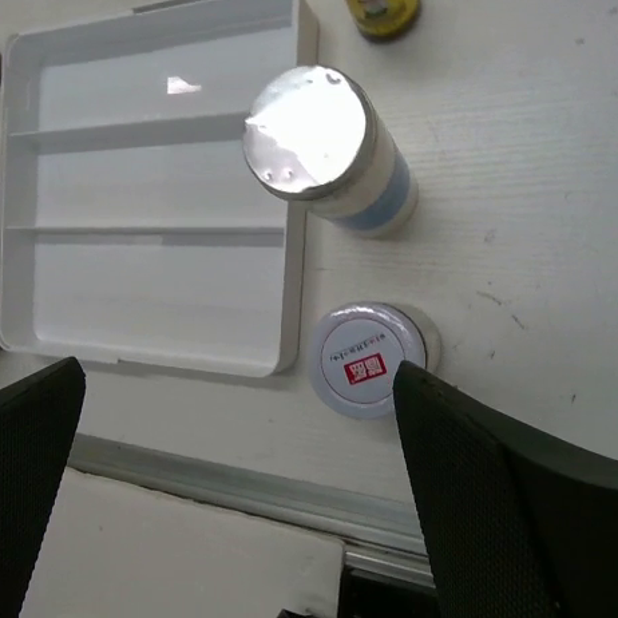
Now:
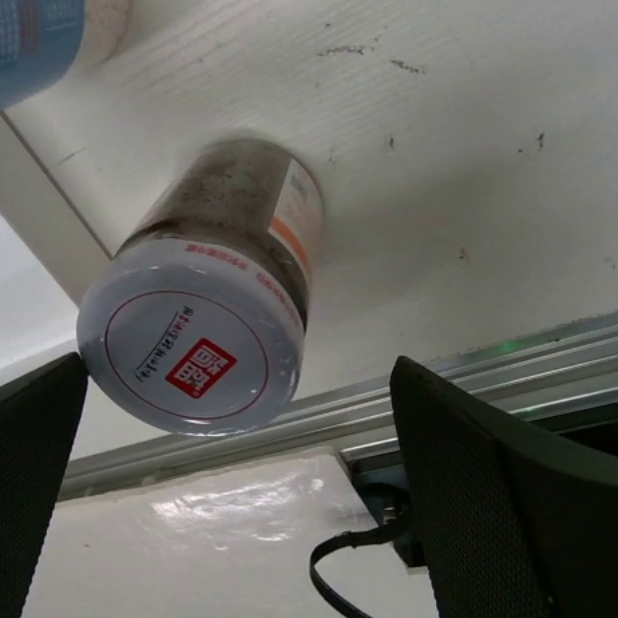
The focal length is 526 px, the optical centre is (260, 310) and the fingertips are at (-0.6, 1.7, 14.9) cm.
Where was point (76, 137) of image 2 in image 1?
[331, 262]
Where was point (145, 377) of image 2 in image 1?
[334, 360]
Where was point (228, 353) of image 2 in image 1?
[384, 367]
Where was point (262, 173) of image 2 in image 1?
[426, 322]
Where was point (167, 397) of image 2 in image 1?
[336, 377]
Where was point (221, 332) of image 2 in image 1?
[388, 355]
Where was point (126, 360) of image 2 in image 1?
[332, 346]
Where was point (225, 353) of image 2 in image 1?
[383, 366]
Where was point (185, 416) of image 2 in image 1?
[336, 392]
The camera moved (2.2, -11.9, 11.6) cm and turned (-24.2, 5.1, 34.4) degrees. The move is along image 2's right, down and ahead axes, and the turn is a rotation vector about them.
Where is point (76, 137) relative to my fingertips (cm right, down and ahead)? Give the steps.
In image 1: (331, 262)
Lens distortion: small
With the camera's turn undone = (331, 262) rotated by (24.2, -5.1, -34.4) degrees = (176, 5)
Disparity in y = 5 − 137 = -132 px
Pixels from centre = 5 − 310 = -305 px
Depth = (focal length × move down − pixels from centre × move ahead) ÷ disparity = (526 × (-11.9) − (-305) × 11.6) ÷ (-132) = (-6259.4 − (-3538)) ÷ (-132) = -2721.4 ÷ (-132) = 20.6 cm
Right of the camera = (x − centre x) × depth ÷ focal length = (76 − 260) × 20.6 ÷ 526 = -7.2 cm
Down from the camera = (y − centre y) × depth ÷ focal length = (137 − 310) × 20.6 ÷ 526 = -6.8 cm
From the fingertips = (right, down, depth) − fingertips = (-7.2, -6.8, 20.6) − (-0.6, 1.7, 14.9) = (-6.6, -8.5, 5.7) cm
Is that point where the fingertips would close? no
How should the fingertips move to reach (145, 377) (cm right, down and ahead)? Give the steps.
In image 1: (334, 360)
Lens distortion: small
With the camera's turn undone = (334, 360) rotated by (24.2, -5.1, -34.4) degrees = (240, 105)
Disparity in y = 105 − 377 = -272 px
Pixels from centre = 105 − 310 = -205 px
Depth = (focal length × move down − pixels from centre × move ahead) ÷ disparity = (526 × (-11.9) − (-205) × 11.6) ÷ (-272) = (-6259.4 − (-2378)) ÷ (-272) = -3881.4 ÷ (-272) = 14.3 cm
Right of the camera = (x − centre x) × depth ÷ focal length = (145 − 260) × 14.3 ÷ 526 = -3.1 cm
Down from the camera = (y − centre y) × depth ÷ focal length = (377 − 310) × 14.3 ÷ 526 = 1.8 cm
From the fingertips = (right, down, depth) − fingertips = (-3.1, 1.8, 14.3) − (-0.6, 1.7, 14.9) = (-2.5, 0.1, -0.6) cm
Is that point where the fingertips would close? maybe
